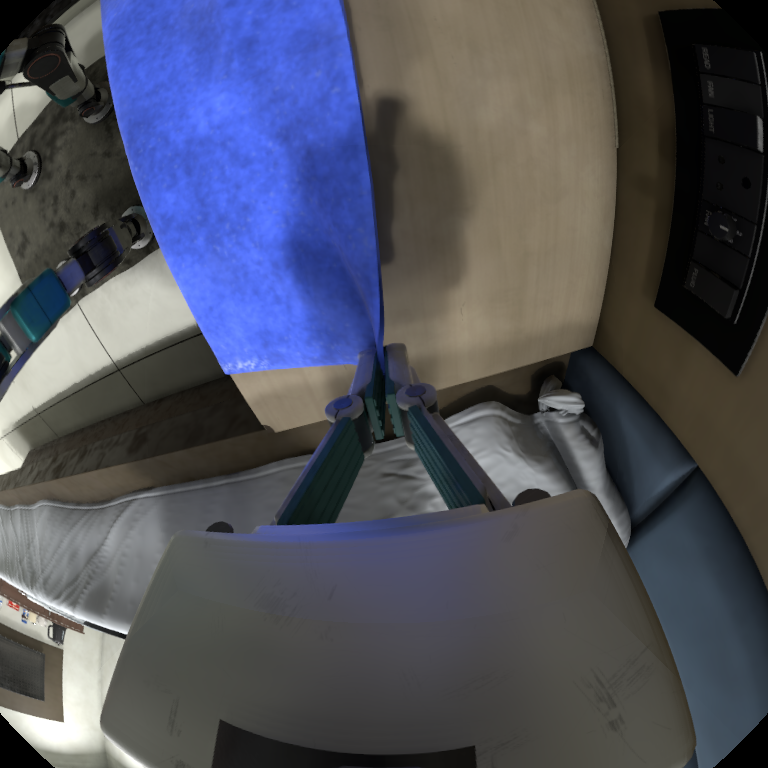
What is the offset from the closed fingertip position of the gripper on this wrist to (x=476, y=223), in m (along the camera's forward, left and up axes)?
(0.021, -0.066, 0.111)

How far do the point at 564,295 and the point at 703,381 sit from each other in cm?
15.4

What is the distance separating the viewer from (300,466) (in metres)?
0.32

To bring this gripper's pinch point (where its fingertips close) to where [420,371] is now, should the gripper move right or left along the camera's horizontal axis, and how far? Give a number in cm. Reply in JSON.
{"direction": "right", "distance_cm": 3.2}

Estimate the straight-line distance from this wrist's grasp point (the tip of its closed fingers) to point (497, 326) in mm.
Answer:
138

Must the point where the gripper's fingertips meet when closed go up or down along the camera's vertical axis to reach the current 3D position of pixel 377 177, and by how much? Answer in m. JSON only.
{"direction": "up", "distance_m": 0.127}

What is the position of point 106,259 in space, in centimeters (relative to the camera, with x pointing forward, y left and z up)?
(24.8, 35.1, 15.7)

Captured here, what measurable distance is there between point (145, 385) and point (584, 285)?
3.187 feet

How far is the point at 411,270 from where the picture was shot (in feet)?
0.69

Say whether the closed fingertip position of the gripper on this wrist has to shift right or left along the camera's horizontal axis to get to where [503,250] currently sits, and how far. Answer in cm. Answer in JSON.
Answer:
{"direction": "right", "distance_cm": 9.2}

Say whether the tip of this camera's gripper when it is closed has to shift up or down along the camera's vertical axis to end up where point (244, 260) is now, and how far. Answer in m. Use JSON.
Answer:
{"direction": "up", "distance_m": 0.073}

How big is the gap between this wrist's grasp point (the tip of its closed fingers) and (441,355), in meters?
0.11

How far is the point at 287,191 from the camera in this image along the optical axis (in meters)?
0.14

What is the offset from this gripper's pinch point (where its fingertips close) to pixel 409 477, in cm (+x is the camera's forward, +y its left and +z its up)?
(13.6, -2.6, -10.3)

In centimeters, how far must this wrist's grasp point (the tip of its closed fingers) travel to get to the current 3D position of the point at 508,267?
14.2

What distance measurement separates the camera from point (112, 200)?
368 mm

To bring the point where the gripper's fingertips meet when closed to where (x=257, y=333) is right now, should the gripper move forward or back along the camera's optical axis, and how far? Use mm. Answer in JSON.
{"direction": "forward", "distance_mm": 26}

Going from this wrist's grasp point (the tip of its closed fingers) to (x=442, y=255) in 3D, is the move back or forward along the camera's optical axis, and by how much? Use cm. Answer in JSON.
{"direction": "forward", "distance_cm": 3.4}

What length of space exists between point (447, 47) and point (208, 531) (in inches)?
10.57

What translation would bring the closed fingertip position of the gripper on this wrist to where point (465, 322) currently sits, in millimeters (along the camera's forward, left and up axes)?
(75, -68, 47)
